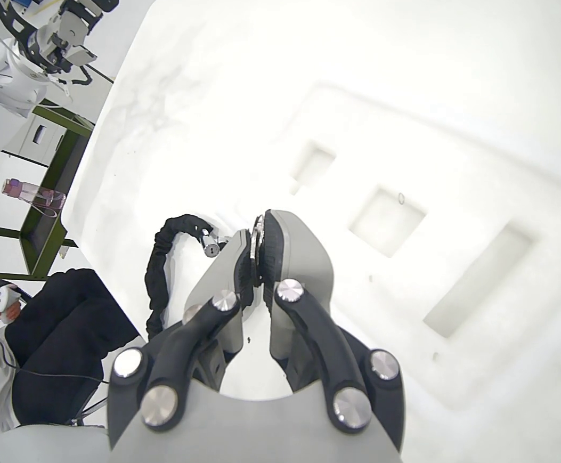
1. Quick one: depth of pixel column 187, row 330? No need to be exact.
7 centimetres from the camera.
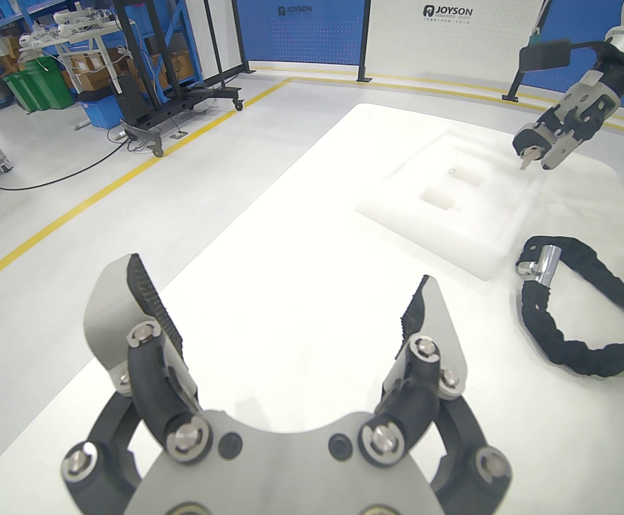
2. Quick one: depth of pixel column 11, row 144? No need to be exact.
218 centimetres from the camera.
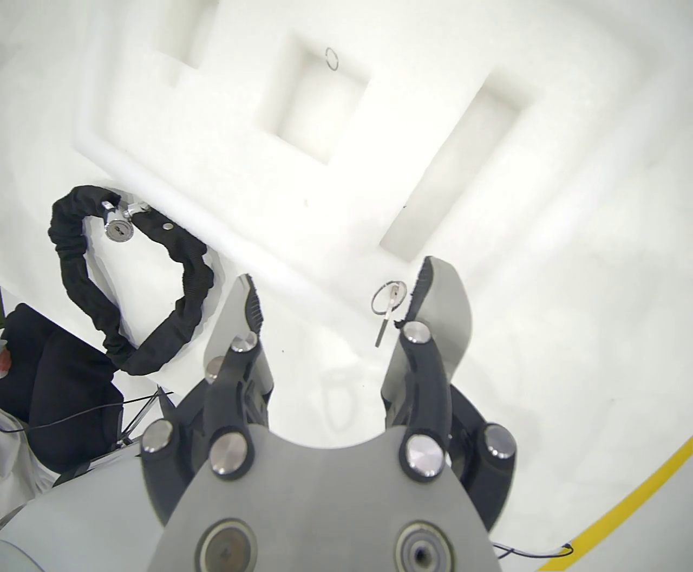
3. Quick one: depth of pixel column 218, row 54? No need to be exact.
14 centimetres from the camera.
